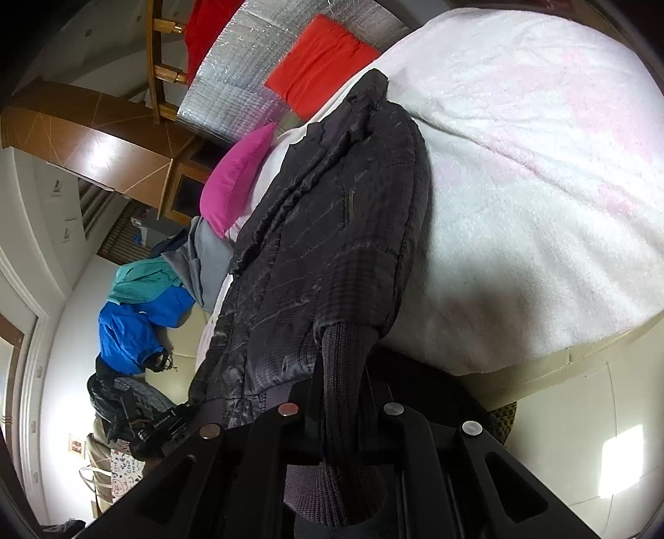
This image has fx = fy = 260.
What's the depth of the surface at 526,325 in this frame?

0.117 m or so.

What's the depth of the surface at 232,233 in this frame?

0.896 m or so.

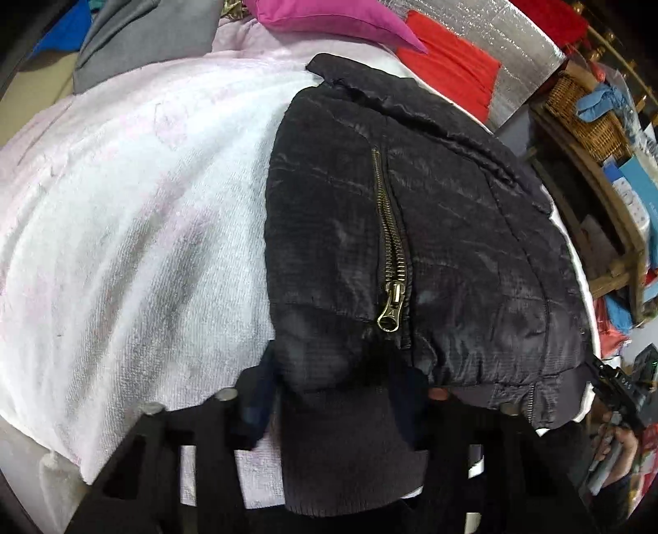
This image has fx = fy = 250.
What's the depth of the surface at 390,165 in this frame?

0.178 m or so.

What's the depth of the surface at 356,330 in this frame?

0.107 m or so.

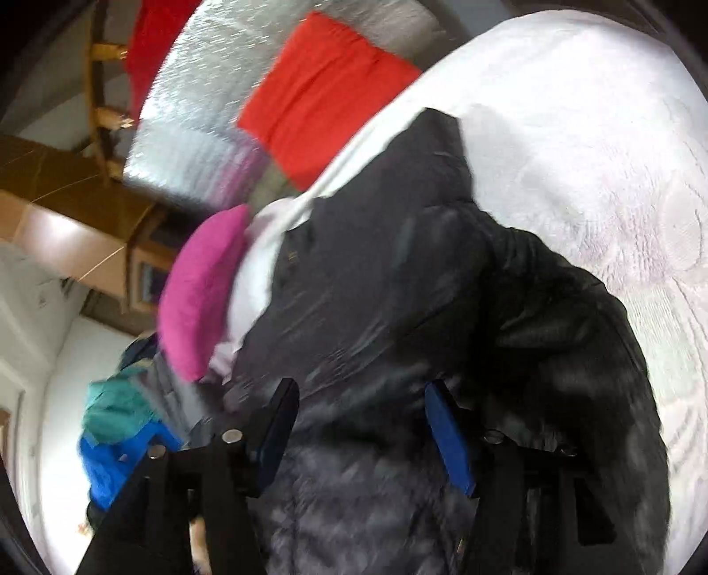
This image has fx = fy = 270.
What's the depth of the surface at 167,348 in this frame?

0.485 m or so.

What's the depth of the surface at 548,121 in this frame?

0.120 m or so.

